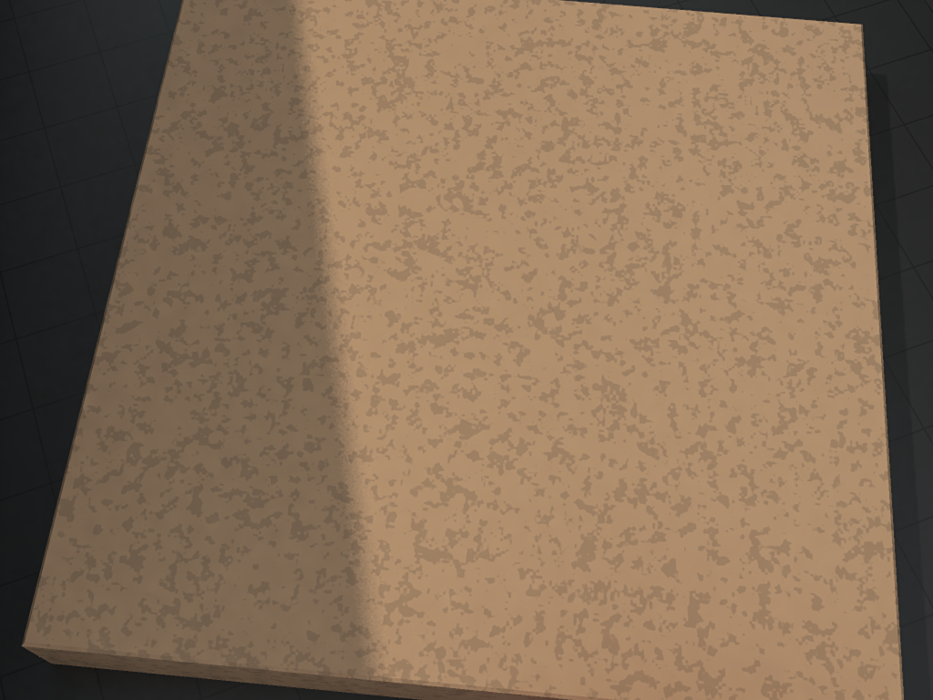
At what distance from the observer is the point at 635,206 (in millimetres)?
311

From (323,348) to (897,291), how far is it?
0.160 m

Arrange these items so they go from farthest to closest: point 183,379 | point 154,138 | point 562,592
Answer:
point 154,138 > point 183,379 > point 562,592

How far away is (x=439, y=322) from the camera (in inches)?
11.65

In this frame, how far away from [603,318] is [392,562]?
0.266ft

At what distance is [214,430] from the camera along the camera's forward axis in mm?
283

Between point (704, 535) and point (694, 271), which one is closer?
point (704, 535)

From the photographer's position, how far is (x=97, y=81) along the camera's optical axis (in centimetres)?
35.4

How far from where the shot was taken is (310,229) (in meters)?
0.307

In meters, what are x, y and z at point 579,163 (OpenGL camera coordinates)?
(0.030, 0.050, -0.316)

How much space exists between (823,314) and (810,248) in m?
0.019

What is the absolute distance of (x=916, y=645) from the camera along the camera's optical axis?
0.940 feet

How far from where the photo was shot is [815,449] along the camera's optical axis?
0.283 metres

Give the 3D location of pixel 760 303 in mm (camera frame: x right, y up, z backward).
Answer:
(75, 12, -299)

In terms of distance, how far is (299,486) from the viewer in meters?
0.277

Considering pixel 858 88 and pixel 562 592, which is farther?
pixel 858 88

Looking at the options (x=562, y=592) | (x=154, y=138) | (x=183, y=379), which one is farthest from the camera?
(x=154, y=138)

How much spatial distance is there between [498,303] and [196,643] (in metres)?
0.109

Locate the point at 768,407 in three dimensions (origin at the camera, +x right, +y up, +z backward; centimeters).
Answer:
(7.4, -1.4, -28.7)

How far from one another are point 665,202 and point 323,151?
92 mm

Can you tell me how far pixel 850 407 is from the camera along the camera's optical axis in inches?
11.31

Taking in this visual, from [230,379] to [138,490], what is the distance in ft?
0.113
